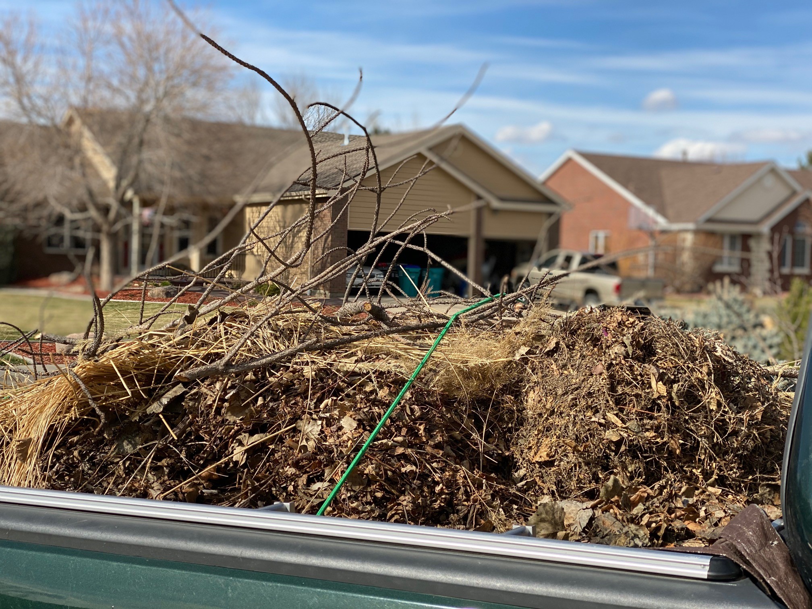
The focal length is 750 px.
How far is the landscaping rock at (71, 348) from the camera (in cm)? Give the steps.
Endpoints: (55, 343), (91, 340)
Real span ≈ 14.6 cm
Span in pixels = √((91 - 55)² + (343 - 340)²) = 36 px
Distance from the camera = focal length × real span / span in pixels = 750 × 14.6 / 36 = 304.2 cm
